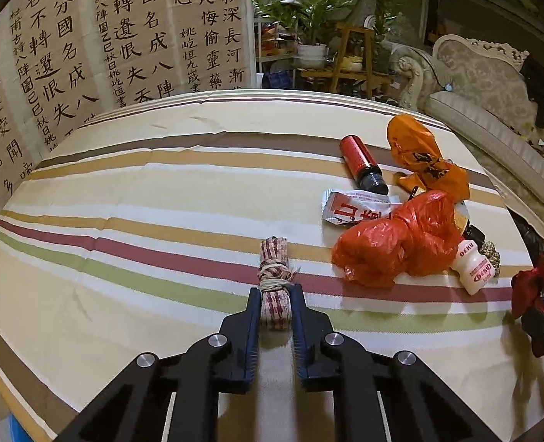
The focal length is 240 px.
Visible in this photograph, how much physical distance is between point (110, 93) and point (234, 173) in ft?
2.566

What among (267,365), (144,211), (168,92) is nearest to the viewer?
(267,365)

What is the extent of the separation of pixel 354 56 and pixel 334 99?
964 mm

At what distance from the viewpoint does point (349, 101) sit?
0.330 m

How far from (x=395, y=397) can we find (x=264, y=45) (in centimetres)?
149.3

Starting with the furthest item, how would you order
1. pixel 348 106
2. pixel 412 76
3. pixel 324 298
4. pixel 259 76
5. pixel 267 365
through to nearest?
pixel 412 76 > pixel 259 76 > pixel 348 106 > pixel 324 298 > pixel 267 365

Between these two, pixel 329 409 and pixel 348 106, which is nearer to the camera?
pixel 329 409

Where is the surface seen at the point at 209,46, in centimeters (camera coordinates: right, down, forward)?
(-24.8, -69.6, 72.1)

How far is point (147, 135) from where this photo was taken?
0.270 metres

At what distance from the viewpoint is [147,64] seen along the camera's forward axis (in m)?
0.623

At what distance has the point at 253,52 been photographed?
0.847 metres

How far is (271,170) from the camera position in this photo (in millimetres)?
201

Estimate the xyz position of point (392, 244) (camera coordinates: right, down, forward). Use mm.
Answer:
(62, 11, 110)

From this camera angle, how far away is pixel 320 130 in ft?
0.829

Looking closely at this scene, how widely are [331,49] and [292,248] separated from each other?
127.9cm

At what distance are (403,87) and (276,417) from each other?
5.913 ft

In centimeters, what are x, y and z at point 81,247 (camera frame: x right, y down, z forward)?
(-16.0, 1.9, 14.9)

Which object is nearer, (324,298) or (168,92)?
(324,298)

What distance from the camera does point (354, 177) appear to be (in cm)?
18.6

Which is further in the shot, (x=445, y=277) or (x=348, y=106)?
(x=348, y=106)

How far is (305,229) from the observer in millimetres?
157

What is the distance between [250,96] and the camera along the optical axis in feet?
1.124
